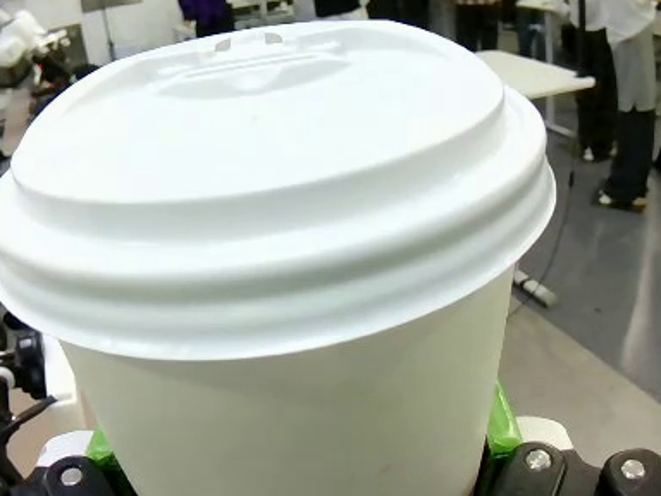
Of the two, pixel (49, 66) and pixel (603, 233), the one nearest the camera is pixel (49, 66).
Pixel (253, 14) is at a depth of 495 cm.
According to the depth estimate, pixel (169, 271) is 6 cm from the camera.
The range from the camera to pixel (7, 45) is 192 cm.
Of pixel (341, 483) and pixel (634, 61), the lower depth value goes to pixel (341, 483).
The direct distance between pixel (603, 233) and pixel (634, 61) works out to 83 cm.
